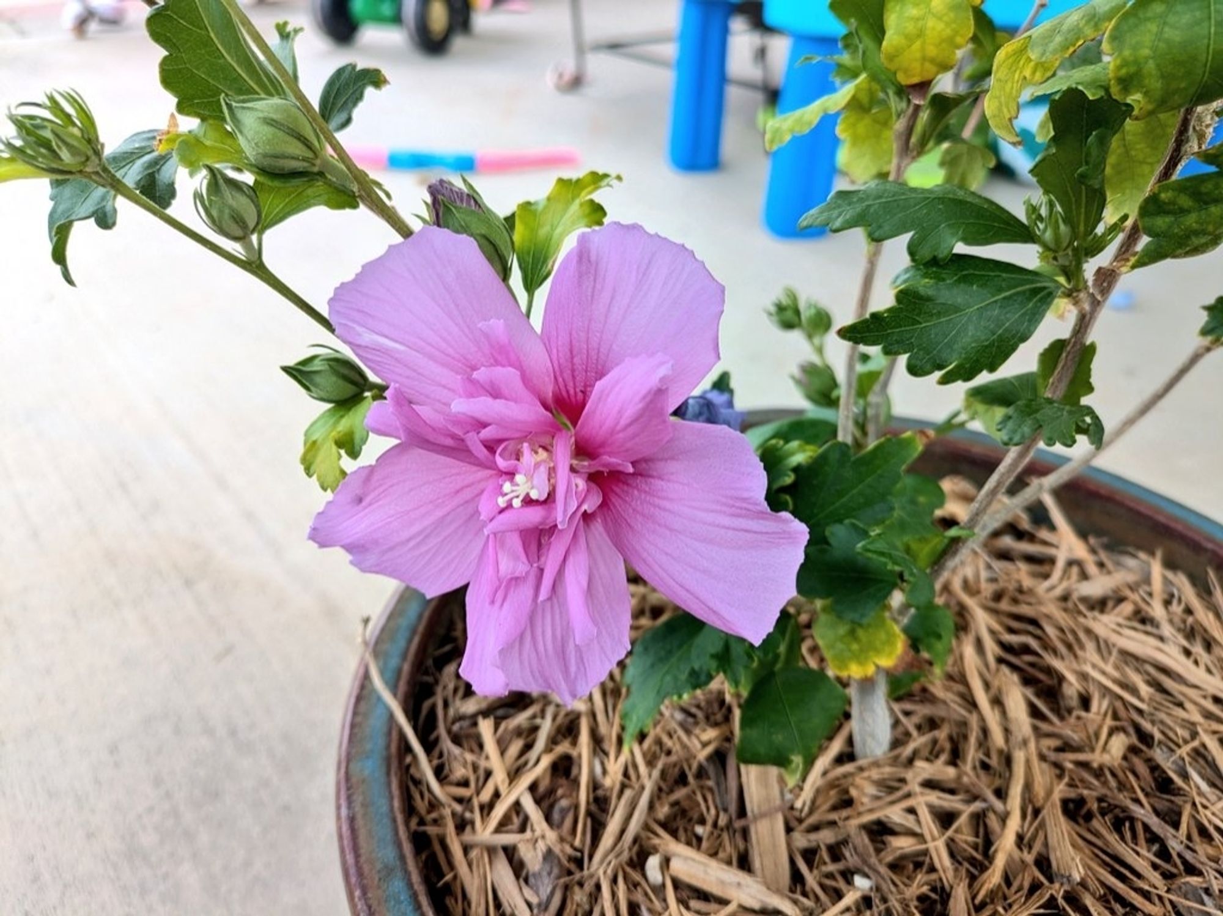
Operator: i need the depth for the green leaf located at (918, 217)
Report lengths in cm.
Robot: 22.7
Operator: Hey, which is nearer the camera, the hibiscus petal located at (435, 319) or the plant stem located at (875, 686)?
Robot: hibiscus petal
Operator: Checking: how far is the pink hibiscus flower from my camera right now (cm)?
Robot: 21.9
